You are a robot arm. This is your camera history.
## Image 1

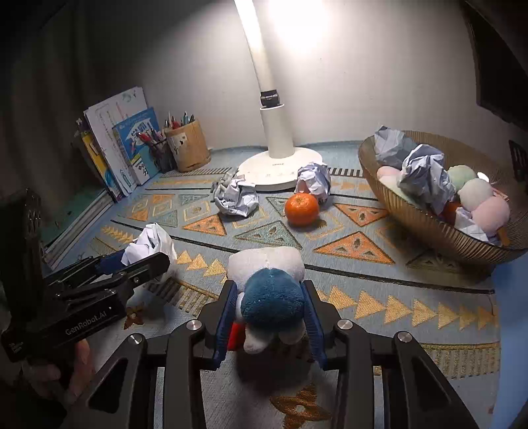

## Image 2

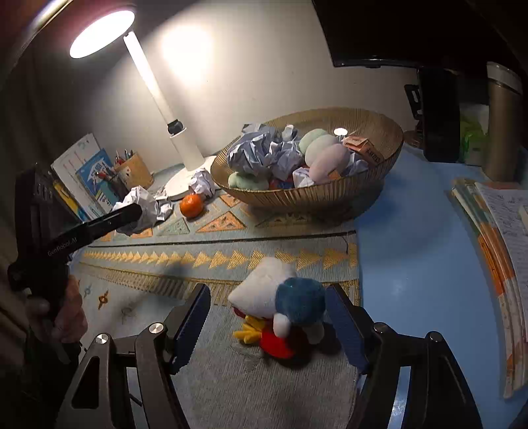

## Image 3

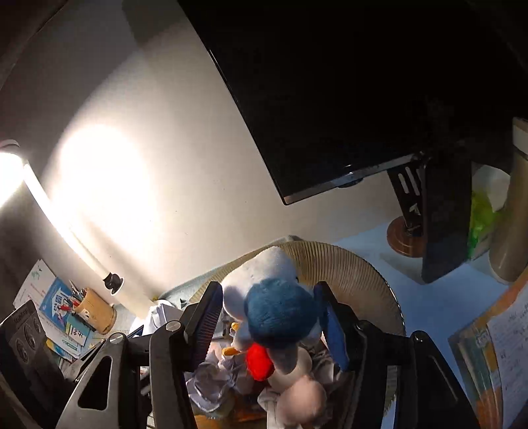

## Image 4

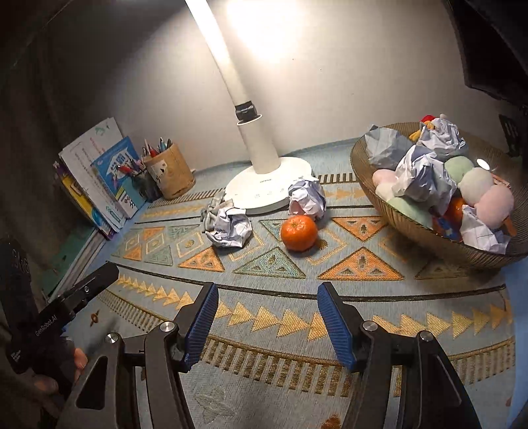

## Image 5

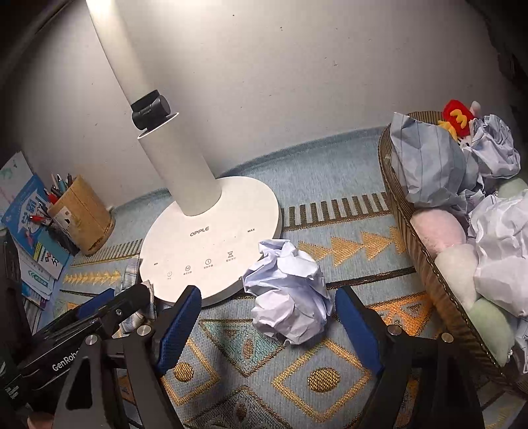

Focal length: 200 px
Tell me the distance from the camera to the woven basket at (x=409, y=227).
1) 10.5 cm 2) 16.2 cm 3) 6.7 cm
3
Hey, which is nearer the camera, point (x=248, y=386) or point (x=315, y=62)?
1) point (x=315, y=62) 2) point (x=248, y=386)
2
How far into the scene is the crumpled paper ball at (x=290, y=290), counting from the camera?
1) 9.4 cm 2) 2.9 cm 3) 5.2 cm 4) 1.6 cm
1
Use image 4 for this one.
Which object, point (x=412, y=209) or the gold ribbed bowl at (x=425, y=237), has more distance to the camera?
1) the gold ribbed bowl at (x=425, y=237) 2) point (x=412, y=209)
2
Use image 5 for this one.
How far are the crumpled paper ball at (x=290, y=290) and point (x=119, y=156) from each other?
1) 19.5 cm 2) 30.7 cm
2
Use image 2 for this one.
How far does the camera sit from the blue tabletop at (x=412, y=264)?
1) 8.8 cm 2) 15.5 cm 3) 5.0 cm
2
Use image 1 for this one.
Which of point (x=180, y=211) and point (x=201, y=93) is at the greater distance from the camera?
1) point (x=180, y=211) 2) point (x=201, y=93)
2
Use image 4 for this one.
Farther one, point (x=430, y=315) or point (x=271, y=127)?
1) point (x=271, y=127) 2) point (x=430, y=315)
1
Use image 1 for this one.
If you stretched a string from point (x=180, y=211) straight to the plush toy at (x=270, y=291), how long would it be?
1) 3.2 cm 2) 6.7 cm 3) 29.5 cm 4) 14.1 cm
3
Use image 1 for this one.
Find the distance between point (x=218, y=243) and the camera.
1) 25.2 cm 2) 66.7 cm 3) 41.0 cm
1
